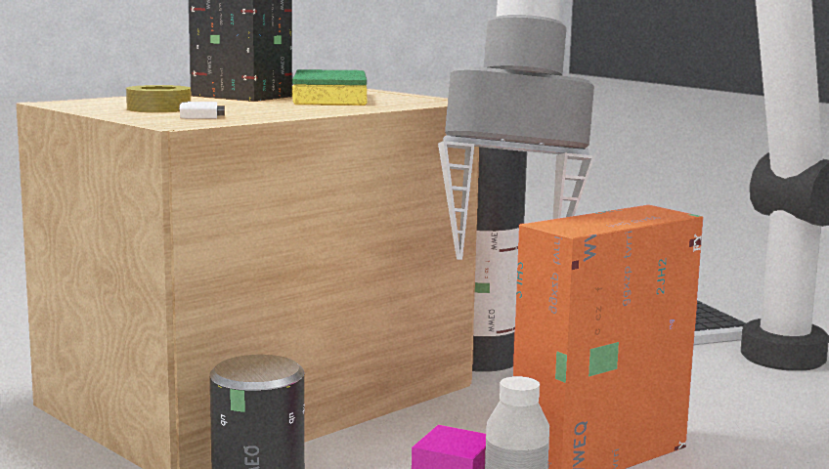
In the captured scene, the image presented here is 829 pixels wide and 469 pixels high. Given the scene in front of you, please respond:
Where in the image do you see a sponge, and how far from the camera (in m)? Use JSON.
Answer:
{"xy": [329, 87], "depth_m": 1.076}

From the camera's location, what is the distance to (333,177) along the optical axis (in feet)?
3.300

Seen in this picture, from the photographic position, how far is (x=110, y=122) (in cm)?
93.0

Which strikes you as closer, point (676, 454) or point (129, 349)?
point (129, 349)

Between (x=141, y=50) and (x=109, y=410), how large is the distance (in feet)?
10.553

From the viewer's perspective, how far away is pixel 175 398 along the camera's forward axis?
931 mm

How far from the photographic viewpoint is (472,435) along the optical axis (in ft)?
3.035

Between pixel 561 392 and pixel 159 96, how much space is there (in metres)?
0.427

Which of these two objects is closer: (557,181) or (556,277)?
(556,277)

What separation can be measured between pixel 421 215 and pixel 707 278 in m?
0.685

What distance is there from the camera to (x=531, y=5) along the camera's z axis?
97.5 cm

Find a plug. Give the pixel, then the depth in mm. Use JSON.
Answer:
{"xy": [201, 110], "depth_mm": 955}

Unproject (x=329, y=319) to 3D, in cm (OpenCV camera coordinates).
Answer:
(-7.6, 7.7, 103.2)

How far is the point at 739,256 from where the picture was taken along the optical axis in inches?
69.79

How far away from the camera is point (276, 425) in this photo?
0.877 metres

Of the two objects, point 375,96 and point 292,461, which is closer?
point 292,461

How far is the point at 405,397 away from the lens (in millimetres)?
1119

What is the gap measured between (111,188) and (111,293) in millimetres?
92

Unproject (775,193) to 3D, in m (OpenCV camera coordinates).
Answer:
(0.389, -0.044, 1.234)
